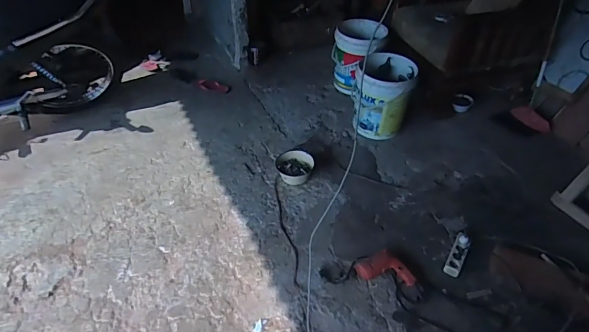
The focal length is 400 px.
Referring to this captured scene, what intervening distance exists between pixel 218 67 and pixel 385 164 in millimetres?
1322

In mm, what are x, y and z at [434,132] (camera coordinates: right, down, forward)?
(793, -188, 2250)

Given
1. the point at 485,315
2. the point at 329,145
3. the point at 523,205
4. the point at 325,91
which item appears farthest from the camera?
the point at 325,91

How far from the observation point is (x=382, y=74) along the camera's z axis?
209.0 cm

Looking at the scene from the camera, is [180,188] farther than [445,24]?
No

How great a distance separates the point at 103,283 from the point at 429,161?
1566mm

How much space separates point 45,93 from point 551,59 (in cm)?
265.2

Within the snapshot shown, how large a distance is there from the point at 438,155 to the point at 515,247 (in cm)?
64.0

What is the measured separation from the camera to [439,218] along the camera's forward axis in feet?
5.796

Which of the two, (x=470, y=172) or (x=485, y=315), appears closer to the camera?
(x=485, y=315)

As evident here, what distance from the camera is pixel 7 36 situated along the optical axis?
1653 mm

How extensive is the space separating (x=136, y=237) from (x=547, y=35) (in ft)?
7.363

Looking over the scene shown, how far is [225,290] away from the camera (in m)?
1.508

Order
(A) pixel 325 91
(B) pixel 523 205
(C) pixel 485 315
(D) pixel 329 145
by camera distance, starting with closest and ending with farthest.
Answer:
1. (C) pixel 485 315
2. (B) pixel 523 205
3. (D) pixel 329 145
4. (A) pixel 325 91

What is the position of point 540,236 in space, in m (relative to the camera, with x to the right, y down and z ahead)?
(1.078, 0.310, 1.748)

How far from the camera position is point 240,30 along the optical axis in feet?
8.082

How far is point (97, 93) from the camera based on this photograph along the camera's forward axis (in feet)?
7.362

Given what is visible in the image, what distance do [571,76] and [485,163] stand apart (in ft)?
2.246

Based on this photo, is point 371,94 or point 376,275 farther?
point 371,94

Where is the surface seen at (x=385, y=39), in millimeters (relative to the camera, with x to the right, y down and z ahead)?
(527, -735, 2321)

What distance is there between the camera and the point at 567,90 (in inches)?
84.52

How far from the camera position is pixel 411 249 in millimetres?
1627

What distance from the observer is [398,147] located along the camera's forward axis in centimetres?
209.6
